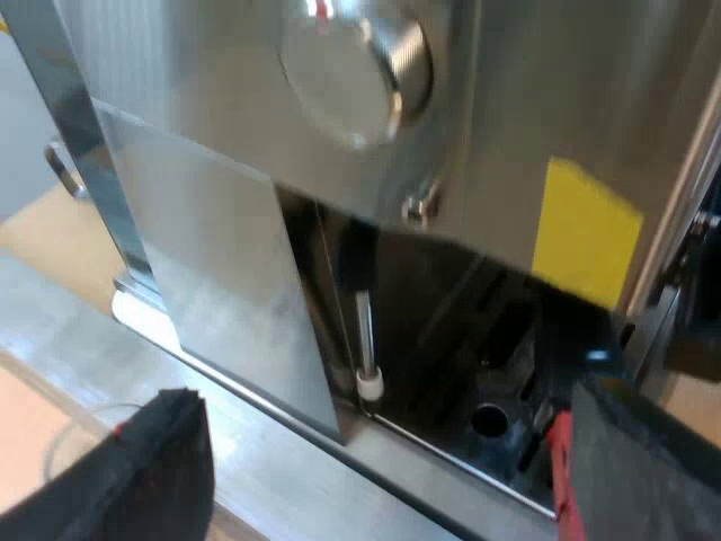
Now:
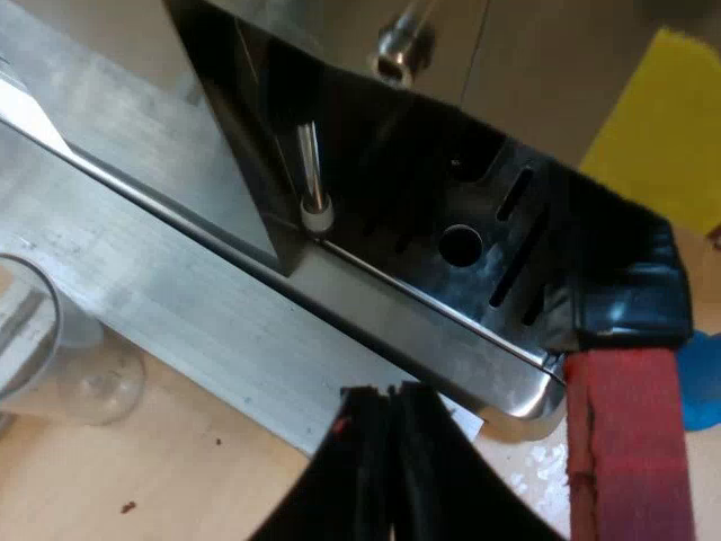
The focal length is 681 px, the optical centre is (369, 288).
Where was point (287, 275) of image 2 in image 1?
[345, 444]
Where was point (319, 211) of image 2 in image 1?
[371, 378]
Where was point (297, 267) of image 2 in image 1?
[353, 438]
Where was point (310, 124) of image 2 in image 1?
[365, 299]
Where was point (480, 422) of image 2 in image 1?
out of view
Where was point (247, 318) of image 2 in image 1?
[310, 480]
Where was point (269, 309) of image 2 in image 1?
[329, 473]
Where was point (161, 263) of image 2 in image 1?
[243, 436]
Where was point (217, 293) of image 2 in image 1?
[287, 460]
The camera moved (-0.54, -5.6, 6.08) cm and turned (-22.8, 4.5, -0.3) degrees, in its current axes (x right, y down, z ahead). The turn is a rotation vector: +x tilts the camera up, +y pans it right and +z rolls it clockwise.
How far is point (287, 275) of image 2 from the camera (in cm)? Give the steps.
Match in image 1: (345, 444)
Lens distortion: small
With the camera's turn undone = (345, 444) rotated by (22.8, -4.5, 0.3) degrees = (291, 169)
Parallax in y = 169 − 275 = -106 px
Pixels from centre = 169 − 288 = -119 px
Depth = (focal length × move down − pixels from centre × move ahead) ÷ parallax = (681 × (-5.6) − (-119) × 6.08) ÷ (-106) = (-3813.6 − (-723.52)) ÷ (-106) = -3090.08 ÷ (-106) = 29.2 cm
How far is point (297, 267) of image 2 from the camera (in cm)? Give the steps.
Match in image 1: (353, 438)
Lens distortion: small
With the camera's turn undone = (353, 438) rotated by (22.8, -4.5, 0.3) degrees = (299, 163)
Parallax in y = 163 − 267 = -104 px
Pixels from centre = 163 − 288 = -125 px
Depth = (focal length × move down − pixels from centre × move ahead) ÷ parallax = (681 × (-5.6) − (-125) × 6.08) ÷ (-104) = (-3813.6 − (-760)) ÷ (-104) = -3053.6 ÷ (-104) = 29.4 cm
